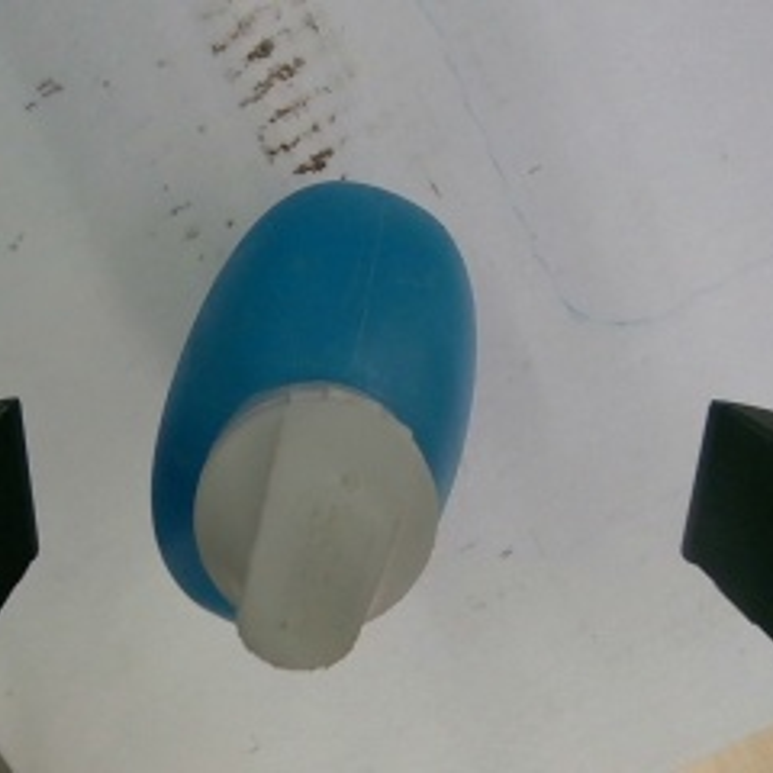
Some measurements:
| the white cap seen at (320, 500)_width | 3.1 centimeters |
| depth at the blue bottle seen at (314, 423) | 8.7 centimeters |
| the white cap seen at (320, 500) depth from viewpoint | 8.2 centimeters |
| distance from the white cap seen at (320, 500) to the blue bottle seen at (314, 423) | 1.0 centimeters |
